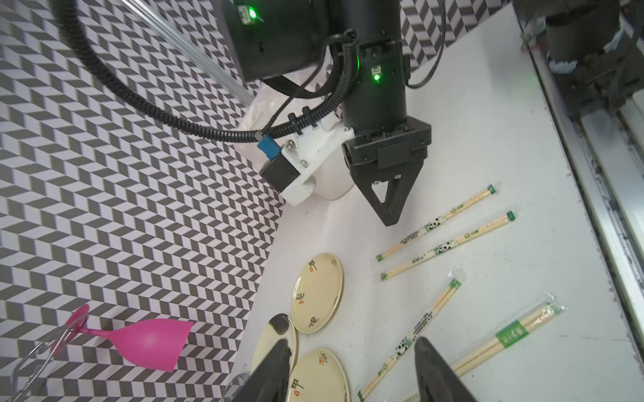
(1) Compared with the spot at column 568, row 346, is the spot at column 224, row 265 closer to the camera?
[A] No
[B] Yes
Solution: [A] No
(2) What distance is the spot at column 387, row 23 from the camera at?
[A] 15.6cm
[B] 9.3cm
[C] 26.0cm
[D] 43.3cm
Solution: [A] 15.6cm
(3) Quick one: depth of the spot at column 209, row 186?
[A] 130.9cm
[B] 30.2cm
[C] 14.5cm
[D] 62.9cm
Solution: [D] 62.9cm
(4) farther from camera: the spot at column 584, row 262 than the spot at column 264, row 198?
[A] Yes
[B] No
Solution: [B] No
